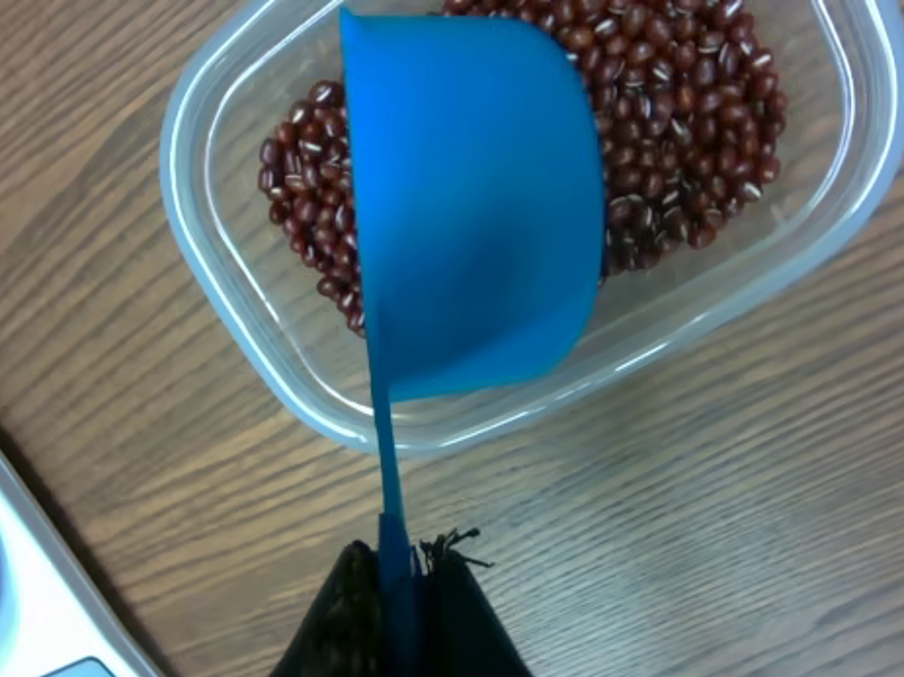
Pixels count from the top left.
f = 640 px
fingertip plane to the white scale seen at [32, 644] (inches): 4.5
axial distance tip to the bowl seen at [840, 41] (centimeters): 7.6
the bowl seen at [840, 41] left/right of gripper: right
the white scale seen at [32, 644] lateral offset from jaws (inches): left 6.4
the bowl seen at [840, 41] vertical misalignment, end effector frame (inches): up 3.0
